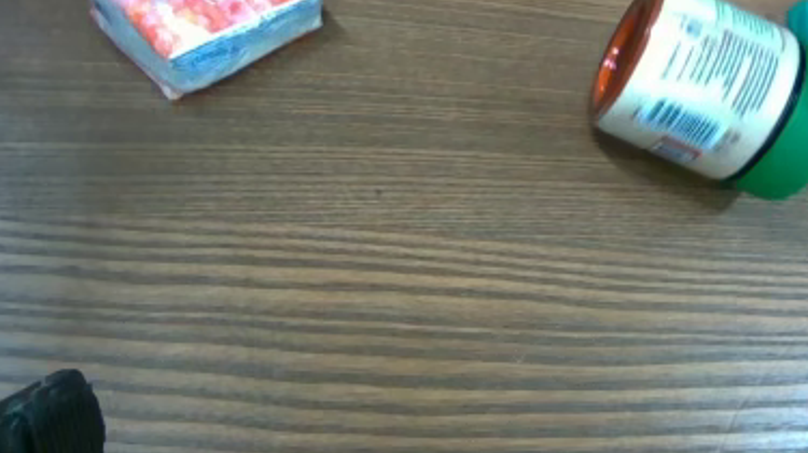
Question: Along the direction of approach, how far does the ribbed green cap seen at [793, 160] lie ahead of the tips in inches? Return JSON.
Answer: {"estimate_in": 6.5}

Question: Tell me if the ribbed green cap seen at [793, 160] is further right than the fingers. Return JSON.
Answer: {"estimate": true}

